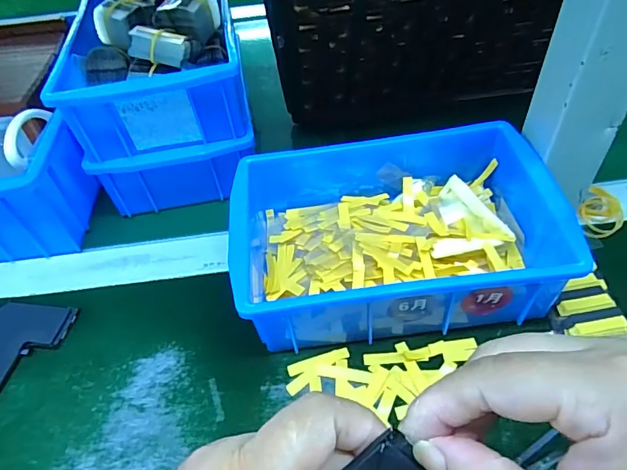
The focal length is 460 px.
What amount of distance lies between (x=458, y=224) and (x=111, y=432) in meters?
0.258

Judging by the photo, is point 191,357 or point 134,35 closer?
point 191,357

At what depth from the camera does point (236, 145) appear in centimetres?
35.8

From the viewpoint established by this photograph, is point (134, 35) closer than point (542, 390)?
No

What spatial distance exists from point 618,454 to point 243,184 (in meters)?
0.251

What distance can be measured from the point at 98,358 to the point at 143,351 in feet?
0.100

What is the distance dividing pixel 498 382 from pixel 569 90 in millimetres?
200

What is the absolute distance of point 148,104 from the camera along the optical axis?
0.324 meters

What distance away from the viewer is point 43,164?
0.324m

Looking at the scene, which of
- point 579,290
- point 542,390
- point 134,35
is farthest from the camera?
point 134,35

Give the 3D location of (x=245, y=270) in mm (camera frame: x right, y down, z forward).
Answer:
(-40, 21, 266)

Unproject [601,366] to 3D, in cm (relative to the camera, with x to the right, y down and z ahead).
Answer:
(7.7, 3.5, 12.3)

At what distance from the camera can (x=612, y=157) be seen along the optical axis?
2.199 meters

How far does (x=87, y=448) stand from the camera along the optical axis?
0.875ft

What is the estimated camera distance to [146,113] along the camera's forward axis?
32.9 cm

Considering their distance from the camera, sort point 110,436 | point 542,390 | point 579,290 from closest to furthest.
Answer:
point 542,390 → point 110,436 → point 579,290

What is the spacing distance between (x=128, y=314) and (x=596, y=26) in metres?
0.336

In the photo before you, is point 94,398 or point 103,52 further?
point 103,52

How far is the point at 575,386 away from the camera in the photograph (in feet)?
0.400

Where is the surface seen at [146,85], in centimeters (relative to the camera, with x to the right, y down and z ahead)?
(-11.3, -10.2, 31.2)

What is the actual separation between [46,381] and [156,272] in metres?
0.101

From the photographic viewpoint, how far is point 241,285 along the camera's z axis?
0.258 m

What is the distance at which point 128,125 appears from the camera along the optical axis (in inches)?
13.12
